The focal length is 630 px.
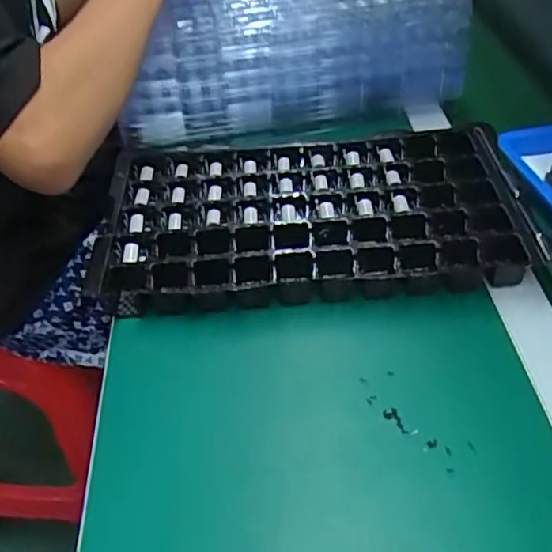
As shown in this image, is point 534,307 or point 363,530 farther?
point 534,307

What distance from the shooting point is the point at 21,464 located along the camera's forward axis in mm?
1142

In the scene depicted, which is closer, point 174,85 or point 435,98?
point 174,85

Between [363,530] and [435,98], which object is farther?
[435,98]

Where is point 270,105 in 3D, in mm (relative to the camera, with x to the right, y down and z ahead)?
(-6, -176, 647)

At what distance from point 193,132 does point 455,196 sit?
10.70 inches

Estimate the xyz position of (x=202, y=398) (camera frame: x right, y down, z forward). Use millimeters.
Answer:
(-51, 86, 443)

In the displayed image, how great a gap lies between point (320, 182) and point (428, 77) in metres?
0.188

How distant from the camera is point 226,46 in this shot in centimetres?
58.8

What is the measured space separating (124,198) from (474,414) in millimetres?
342

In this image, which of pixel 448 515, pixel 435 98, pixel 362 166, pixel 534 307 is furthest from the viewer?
pixel 435 98

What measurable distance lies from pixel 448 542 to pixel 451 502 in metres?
0.023

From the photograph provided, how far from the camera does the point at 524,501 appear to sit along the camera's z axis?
368 mm

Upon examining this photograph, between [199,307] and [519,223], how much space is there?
0.258 metres

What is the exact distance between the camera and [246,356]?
0.462m

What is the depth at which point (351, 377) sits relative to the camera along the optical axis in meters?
0.438

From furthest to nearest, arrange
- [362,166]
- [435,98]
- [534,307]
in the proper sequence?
[435,98] → [362,166] → [534,307]

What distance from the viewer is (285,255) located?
0.499m

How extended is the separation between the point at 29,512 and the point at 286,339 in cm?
72.7

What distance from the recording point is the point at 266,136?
0.662 m

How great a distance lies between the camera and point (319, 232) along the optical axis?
20.62 inches

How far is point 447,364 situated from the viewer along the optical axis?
1.420 feet

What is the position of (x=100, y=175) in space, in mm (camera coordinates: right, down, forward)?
(-205, -117, 738)
